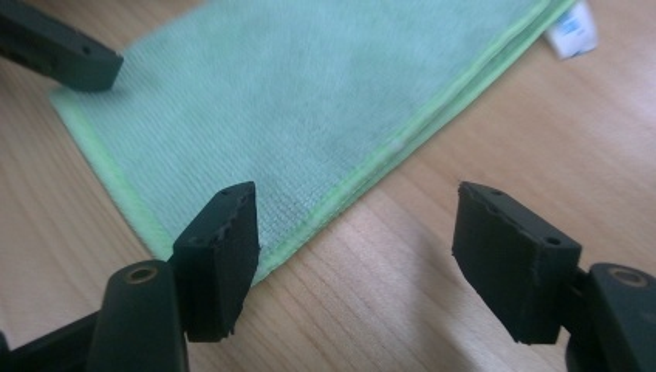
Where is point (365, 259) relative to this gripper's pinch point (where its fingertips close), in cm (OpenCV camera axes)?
(0.4, 1.9, 0.3)

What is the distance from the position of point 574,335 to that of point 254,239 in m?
0.073

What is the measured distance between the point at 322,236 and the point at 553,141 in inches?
4.01

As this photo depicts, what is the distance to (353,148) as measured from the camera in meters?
0.130

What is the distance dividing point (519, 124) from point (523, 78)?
2.7 centimetres

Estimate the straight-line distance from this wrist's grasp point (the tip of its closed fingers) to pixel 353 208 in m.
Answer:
0.011

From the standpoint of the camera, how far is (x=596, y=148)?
135 millimetres

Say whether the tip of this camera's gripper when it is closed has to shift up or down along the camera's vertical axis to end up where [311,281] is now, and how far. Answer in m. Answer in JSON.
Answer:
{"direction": "down", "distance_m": 0.025}

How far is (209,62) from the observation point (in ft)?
0.493

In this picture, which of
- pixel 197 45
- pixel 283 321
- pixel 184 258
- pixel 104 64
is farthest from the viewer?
pixel 197 45

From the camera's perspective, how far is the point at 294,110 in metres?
0.138

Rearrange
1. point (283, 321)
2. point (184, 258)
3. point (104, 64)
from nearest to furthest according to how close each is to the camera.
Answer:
point (184, 258), point (283, 321), point (104, 64)

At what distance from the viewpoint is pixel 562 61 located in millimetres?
157

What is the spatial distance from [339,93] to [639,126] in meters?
0.126

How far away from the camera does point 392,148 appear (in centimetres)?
12.9

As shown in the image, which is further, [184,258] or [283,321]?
[283,321]

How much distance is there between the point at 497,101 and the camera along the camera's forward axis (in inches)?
5.73

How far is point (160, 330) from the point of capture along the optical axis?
0.164ft

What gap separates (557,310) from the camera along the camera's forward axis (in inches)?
2.64

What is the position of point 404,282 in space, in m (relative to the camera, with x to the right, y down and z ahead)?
(0.026, 0.032, 0.111)

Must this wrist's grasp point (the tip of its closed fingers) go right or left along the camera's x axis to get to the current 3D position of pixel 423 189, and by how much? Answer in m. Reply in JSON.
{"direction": "right", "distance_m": 0.027}

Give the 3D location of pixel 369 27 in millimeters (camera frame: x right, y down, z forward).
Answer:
(20, -74, 157)

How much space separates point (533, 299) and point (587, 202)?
0.081m

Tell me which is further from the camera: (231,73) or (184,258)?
(231,73)

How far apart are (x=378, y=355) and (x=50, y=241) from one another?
0.389 feet

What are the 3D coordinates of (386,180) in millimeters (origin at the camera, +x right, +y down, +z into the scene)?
(22, -2, 128)
